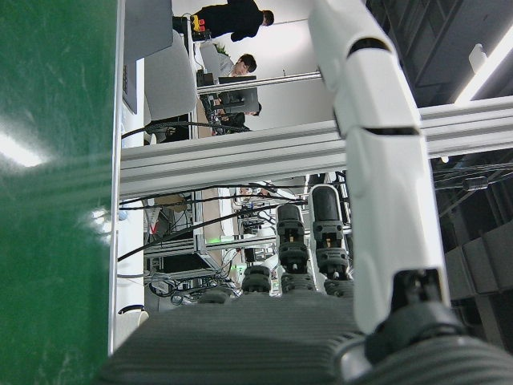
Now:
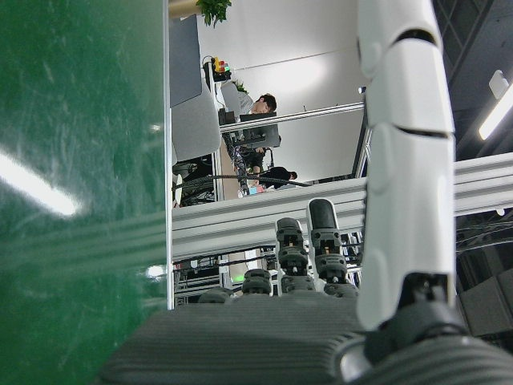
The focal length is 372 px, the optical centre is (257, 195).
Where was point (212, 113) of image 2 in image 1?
[188, 71]
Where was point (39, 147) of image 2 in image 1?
out of view
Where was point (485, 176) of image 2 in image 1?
[433, 123]
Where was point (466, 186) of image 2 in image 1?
hidden
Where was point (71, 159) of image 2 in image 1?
out of view
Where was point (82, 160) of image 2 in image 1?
[12, 54]
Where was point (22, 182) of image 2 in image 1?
out of view
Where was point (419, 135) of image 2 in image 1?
moved
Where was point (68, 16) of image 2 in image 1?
out of view
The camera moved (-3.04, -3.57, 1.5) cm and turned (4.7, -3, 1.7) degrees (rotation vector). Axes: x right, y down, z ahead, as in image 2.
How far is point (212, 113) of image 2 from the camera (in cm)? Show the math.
Match in image 1: (188, 71)
Lens distortion: small
Corrected for the turn = (188, 71) rotated by (-4.7, 3, -1.7) degrees = (206, 107)
Parallax in x = 206 − 212 = -6 px, too small to triangulate
Depth ≈ 184.5 cm
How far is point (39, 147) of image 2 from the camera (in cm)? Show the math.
Match in image 1: out of view, so can't triangulate
Depth ≈ 15.3 cm
